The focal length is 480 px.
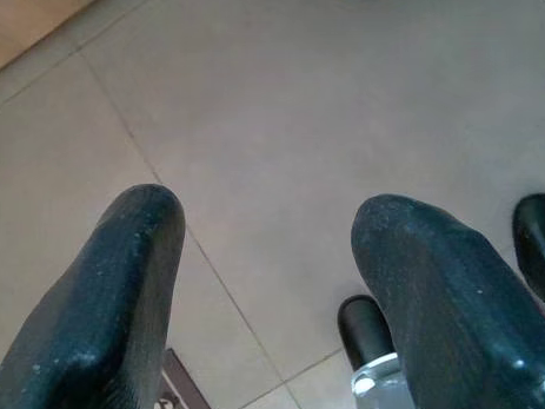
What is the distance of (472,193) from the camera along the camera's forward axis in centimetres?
65.5

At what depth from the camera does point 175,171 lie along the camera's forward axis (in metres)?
0.692

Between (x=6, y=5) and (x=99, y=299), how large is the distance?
2.108 ft

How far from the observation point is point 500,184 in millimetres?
652

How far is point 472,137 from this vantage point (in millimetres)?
655

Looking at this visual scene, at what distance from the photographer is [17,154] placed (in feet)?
2.375

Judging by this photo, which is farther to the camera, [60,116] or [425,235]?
[60,116]

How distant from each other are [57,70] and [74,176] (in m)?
0.168

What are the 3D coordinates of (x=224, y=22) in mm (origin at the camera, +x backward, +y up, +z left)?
(-681, 264, 70)

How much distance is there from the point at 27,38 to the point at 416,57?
54.4 centimetres

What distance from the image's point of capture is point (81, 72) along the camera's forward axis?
27.85 inches

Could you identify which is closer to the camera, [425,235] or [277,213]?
[425,235]

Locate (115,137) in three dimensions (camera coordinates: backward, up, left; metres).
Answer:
(-0.702, 0.101, 0.235)

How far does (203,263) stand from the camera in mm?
687

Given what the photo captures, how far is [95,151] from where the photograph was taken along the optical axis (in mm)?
706

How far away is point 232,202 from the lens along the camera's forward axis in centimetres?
68.2

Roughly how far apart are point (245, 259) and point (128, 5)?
16.44 inches

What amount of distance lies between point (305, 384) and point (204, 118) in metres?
0.397

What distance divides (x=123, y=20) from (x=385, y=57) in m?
0.390

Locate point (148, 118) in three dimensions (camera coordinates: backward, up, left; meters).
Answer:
(-0.696, 0.128, 0.183)
